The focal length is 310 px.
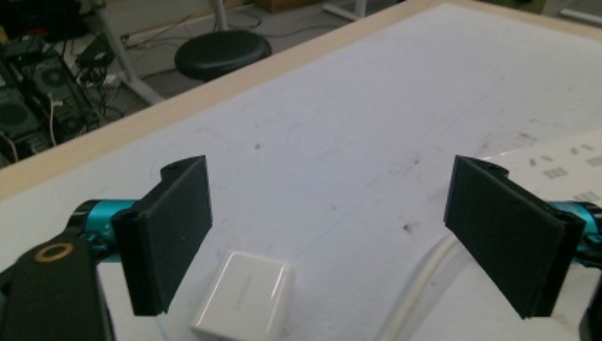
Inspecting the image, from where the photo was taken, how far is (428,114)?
33.5 centimetres

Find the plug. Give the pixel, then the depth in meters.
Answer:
(243, 296), 0.175 meters

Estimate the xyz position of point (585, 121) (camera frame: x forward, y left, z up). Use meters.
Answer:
(0.322, -0.299, 0.052)

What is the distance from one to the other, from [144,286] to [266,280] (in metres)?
0.122

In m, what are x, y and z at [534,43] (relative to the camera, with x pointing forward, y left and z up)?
(0.456, -0.348, 0.190)

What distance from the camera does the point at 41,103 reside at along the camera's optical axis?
3.972ft

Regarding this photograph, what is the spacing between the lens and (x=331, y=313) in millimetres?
191

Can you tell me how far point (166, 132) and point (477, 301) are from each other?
1.003ft

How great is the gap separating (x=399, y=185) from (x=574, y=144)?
146 mm

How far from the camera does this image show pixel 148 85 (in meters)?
1.664

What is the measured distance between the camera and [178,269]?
0.079m

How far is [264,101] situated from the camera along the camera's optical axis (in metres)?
0.356

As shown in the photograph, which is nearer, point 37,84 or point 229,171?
point 229,171

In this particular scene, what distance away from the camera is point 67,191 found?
0.869ft

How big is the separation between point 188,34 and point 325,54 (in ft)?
6.670

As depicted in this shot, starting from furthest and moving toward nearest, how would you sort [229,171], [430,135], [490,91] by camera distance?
[490,91]
[430,135]
[229,171]

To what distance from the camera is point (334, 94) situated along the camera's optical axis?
365 millimetres

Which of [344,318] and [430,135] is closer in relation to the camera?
[344,318]
